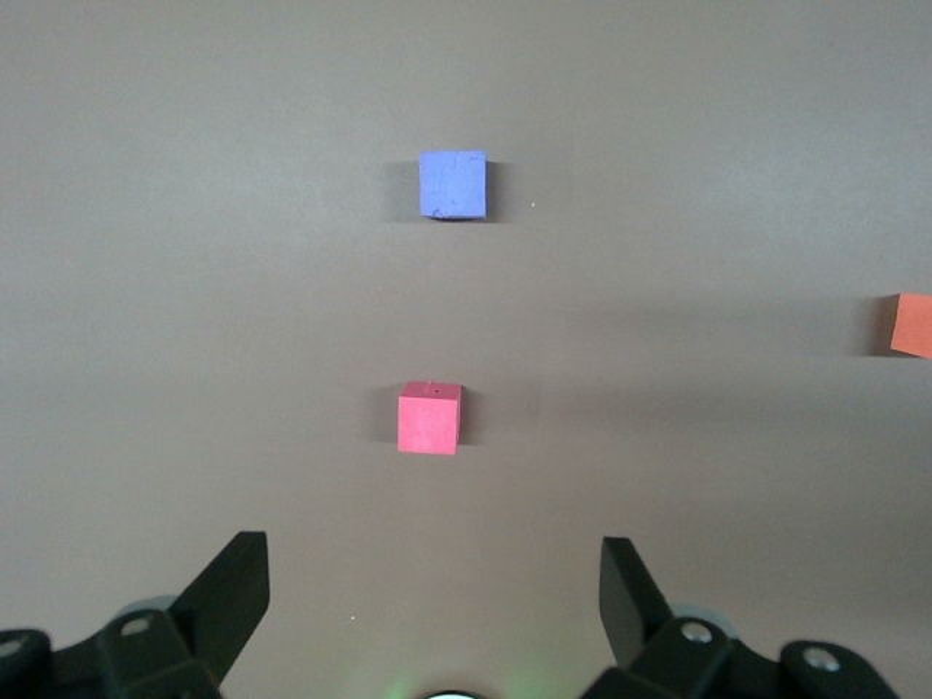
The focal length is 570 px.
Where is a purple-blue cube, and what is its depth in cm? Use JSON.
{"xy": [452, 174], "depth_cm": 52.5}
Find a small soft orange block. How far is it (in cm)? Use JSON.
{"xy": [905, 338], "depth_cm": 57.7}
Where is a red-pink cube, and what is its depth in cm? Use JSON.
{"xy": [428, 404], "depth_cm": 57.1}
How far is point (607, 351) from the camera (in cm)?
61.1
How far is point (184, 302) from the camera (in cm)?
61.8
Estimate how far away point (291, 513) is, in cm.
66.5
